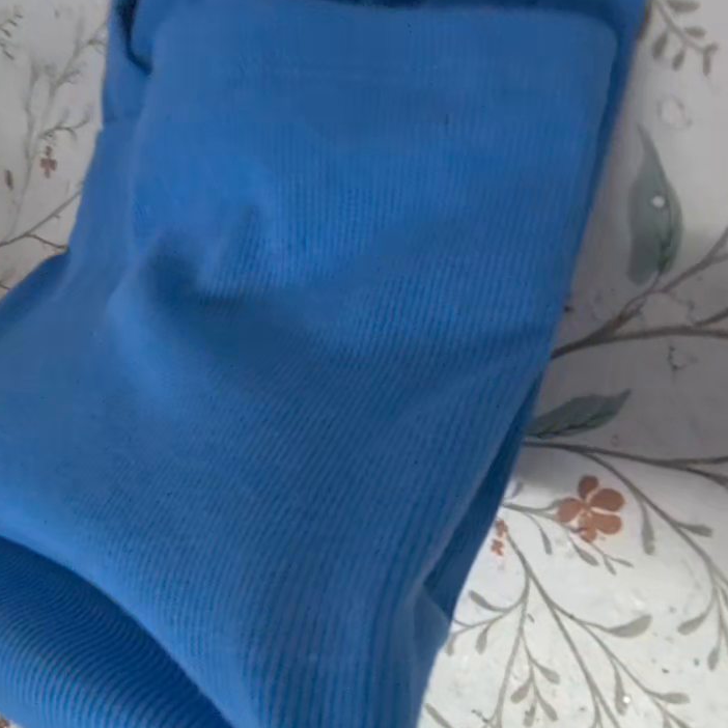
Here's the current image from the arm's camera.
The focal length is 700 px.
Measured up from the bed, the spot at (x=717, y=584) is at 0 inches.
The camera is 7 inches above the bed.
